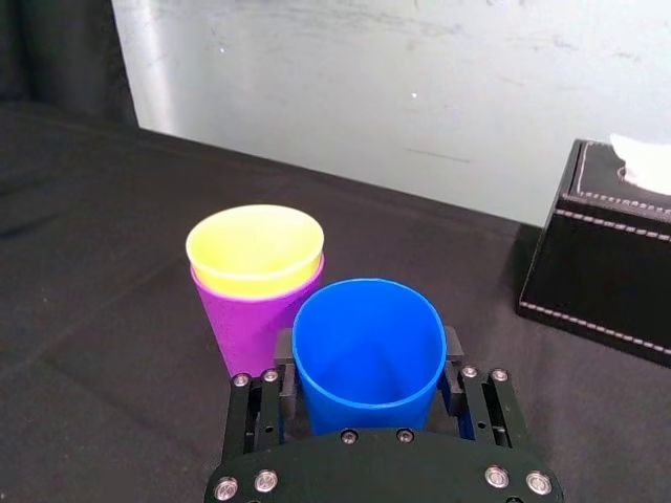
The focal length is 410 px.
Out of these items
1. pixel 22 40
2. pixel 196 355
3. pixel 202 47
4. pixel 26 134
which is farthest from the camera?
pixel 202 47

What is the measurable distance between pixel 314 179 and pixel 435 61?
304mm

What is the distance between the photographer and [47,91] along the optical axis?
74.3cm

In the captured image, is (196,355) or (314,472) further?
(196,355)

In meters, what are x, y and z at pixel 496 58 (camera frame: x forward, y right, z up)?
(0.574, 0.220, 0.280)

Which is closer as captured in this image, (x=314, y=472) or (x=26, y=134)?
(x=314, y=472)

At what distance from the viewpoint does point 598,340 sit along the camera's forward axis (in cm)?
27.2

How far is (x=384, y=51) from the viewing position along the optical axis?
2.121 ft

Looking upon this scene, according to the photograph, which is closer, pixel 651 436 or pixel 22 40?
pixel 651 436

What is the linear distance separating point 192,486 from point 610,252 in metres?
0.257

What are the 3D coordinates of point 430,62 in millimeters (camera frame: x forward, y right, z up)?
(620, 137, 296)

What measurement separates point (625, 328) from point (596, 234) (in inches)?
2.72

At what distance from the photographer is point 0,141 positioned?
54.2cm

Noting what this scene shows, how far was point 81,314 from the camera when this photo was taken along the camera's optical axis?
0.917 feet

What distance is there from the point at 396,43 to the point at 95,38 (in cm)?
55.2

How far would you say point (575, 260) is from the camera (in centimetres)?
25.4

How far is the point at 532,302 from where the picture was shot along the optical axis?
28.4 centimetres

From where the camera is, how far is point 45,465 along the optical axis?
0.636 ft

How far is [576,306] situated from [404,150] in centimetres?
49.4

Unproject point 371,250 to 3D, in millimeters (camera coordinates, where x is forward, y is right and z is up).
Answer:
(357, 28, 6)

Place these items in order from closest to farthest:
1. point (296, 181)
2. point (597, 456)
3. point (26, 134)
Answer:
point (597, 456) < point (296, 181) < point (26, 134)

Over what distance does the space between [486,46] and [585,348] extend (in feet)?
1.540

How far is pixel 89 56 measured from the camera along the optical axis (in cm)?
75.4
